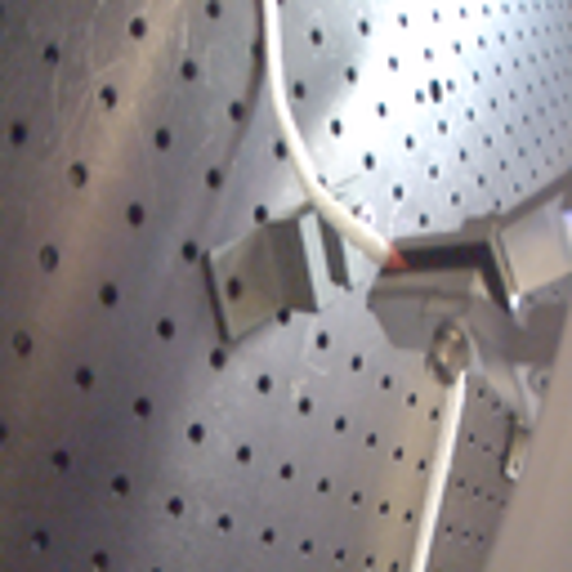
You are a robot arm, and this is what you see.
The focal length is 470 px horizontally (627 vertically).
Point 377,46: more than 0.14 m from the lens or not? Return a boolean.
True
